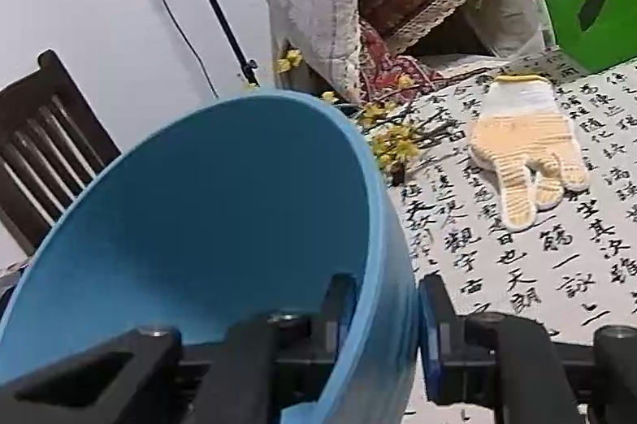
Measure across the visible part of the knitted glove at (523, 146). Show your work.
Actual size ≈ 9.5 cm
Endpoints: (479, 168), (571, 123)
Size in the image = √((571 − 479)² + (168 − 123)²) = 102 px
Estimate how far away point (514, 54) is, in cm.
129.0
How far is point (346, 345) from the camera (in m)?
0.096
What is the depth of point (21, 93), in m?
1.019
